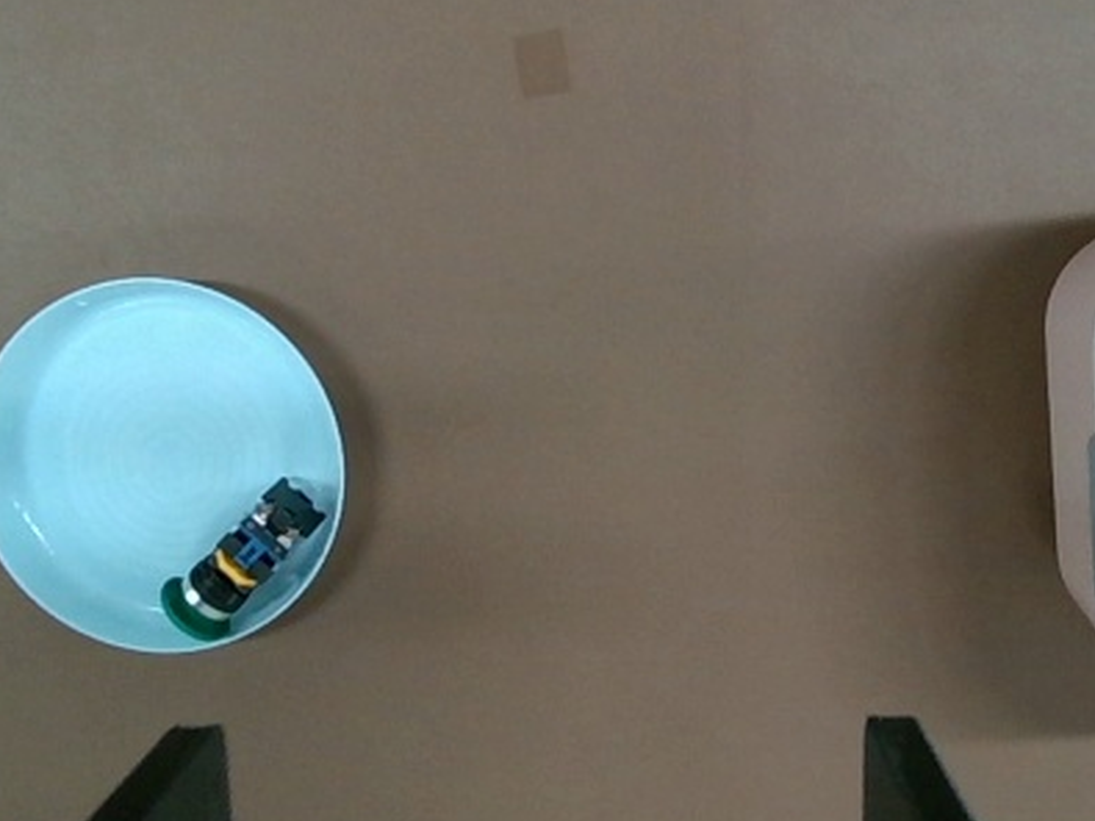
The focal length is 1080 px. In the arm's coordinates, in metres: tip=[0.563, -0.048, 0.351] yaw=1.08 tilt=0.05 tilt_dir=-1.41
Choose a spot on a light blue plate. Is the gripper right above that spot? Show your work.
Light blue plate: pixel (148, 406)
Going straight down, the gripper lands at: (632, 371)
Error right in the image ≈ -0.242 m
Error up in the image ≈ -0.015 m
Image right, in the arm's axes = (cos(yaw), sin(yaw)) = (cos(1.08), sin(1.08)) = (0.471, 0.882)
Image up, in the arm's axes = (-sin(yaw), cos(yaw)) = (-0.882, 0.471)
Move = error right × image right + error up × image up = -0.242 × (0.471, 0.882) + (-0.015) × (-0.882, 0.471) = (-0.101, -0.221) m
New position = tip + move = (0.563, -0.048) + (-0.101, -0.221) = (0.462, -0.269) m
Length of the move = √((-0.101)² + (-0.221)²) = 0.243 m
Lined up (within 0.02 m)? 0.243 ≥ 0.02, so no
